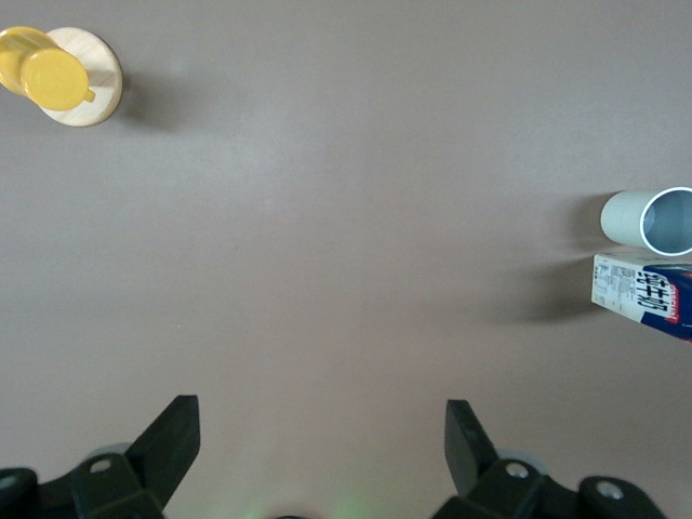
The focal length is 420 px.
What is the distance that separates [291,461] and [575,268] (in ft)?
1.753

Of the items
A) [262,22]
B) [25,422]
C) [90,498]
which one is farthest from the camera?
[25,422]

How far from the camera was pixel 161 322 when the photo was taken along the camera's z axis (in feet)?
2.145

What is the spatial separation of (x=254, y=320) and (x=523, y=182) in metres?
0.445

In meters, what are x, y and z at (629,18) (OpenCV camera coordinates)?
(0.371, -0.324, 0.550)

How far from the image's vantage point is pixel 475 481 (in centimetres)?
11.5

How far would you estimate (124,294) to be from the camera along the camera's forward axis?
0.649 metres

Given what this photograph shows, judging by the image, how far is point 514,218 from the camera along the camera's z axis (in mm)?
600

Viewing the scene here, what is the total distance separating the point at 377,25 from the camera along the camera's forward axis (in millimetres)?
566

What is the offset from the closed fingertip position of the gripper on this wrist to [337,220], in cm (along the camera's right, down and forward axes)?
(-0.6, -12.7, 44.9)

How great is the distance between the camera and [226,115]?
23.47 inches

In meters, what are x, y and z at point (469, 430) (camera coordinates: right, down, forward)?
(0.036, 0.050, 0.125)

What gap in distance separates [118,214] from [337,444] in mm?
495

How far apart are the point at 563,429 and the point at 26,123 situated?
3.066 ft

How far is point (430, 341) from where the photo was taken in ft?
2.086

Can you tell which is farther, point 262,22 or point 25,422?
point 25,422

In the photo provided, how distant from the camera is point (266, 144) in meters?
0.600

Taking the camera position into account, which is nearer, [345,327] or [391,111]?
[391,111]

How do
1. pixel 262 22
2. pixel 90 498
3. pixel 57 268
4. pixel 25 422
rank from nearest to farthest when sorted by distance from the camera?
pixel 90 498 < pixel 262 22 < pixel 57 268 < pixel 25 422

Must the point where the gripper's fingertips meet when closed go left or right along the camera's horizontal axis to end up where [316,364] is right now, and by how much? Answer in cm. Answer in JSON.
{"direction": "left", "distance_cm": 4.1}

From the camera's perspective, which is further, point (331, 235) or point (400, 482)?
point (400, 482)

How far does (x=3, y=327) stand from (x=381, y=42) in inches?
28.68

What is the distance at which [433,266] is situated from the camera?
0.617m

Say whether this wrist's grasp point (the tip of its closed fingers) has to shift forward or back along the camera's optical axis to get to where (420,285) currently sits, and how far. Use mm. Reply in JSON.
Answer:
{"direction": "forward", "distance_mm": 458}

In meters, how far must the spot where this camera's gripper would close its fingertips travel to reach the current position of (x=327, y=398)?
0.518

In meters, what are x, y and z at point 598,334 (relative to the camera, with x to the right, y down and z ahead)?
(0.372, 0.105, 0.621)

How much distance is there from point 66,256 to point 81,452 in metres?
0.334
